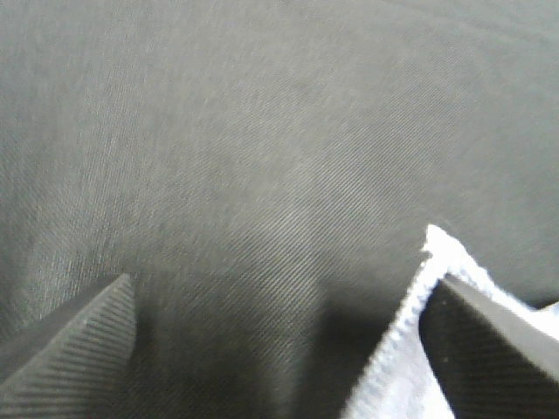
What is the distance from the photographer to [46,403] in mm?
77

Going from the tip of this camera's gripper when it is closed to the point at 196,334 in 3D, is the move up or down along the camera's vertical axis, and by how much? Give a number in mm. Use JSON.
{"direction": "down", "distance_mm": 32}

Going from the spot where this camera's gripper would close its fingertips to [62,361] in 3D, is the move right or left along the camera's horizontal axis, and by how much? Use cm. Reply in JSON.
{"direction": "left", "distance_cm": 4.1}

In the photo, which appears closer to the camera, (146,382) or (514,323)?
(514,323)

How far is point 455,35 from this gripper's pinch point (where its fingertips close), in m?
0.348

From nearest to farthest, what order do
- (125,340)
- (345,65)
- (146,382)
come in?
(125,340) → (146,382) → (345,65)

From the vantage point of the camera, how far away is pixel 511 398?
0.081 metres

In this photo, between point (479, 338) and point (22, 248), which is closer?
point (479, 338)

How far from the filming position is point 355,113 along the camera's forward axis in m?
0.294

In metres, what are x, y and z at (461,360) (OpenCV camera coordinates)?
(0.042, 0.039, 0.100)

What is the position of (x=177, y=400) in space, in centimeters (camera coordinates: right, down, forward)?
(-4.0, 8.4, 17.5)

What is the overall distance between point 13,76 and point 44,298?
12.6cm

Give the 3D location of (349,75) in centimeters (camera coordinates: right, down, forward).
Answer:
(5.2, -8.4, 31.4)

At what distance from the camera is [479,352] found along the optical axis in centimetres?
9.3

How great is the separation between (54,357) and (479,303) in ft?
0.289

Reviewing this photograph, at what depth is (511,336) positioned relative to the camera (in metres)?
0.085

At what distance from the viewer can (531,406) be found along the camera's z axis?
2.94 inches

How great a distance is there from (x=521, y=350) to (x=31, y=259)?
0.602ft

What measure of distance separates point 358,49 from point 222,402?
0.264 meters

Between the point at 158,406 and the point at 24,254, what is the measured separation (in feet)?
0.280

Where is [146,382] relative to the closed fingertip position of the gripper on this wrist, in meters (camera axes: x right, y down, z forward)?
(-0.053, 0.046, 0.054)

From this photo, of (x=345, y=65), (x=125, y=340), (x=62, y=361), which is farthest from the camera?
(x=345, y=65)

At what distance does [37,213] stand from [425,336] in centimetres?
17.1

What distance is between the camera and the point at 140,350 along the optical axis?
0.180m

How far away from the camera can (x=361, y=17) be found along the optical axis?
1.173ft

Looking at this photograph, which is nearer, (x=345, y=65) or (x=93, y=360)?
(x=93, y=360)

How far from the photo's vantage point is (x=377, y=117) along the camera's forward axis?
0.297 meters
